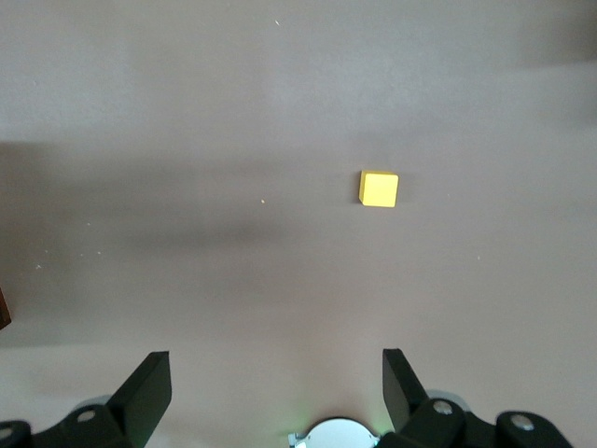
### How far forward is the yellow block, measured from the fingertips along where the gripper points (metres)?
0.397 m.

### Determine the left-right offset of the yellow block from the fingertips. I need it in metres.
About 0.135 m to the right.

